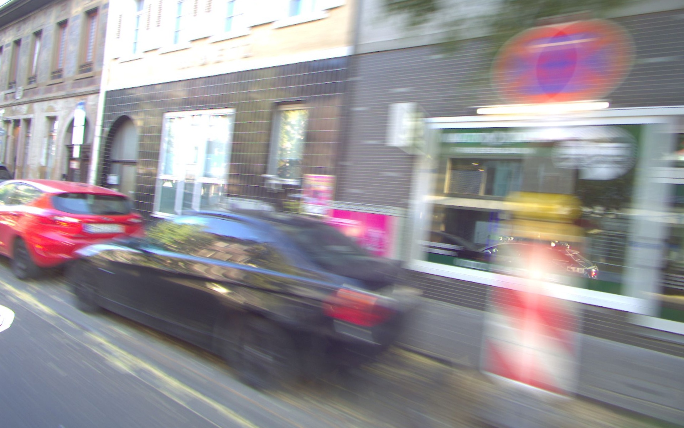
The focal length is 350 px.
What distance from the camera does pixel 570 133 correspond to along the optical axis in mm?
2531

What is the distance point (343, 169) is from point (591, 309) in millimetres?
4760

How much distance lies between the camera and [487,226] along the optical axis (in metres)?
10.5

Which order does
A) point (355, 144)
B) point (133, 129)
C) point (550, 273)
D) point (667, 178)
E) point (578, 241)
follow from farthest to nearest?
1. point (133, 129)
2. point (578, 241)
3. point (355, 144)
4. point (667, 178)
5. point (550, 273)

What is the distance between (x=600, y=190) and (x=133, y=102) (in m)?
14.0

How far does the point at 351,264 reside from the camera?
3.10 meters

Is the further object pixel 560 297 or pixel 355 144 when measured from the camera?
pixel 355 144

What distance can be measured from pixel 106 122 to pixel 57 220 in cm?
879

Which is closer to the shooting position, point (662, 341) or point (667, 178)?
point (662, 341)

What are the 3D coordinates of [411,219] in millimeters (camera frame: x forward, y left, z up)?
(6474, -1253, 76)

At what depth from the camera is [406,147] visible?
5930mm

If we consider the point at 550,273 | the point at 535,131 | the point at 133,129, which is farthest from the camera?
the point at 133,129

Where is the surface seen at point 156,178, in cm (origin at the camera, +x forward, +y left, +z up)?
(1054, 561, 129)

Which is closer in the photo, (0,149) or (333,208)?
(333,208)

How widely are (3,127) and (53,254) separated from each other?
18.3 metres

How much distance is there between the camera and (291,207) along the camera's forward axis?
25.9 feet

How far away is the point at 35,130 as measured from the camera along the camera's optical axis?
15.3m

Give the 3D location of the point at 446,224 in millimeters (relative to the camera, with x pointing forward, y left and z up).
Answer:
(13493, -3961, -33)

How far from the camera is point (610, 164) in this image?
5031 millimetres

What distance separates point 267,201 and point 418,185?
3.66 meters

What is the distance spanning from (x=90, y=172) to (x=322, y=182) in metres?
10.2

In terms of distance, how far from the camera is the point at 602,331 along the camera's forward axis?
4962mm

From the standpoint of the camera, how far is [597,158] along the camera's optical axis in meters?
5.09
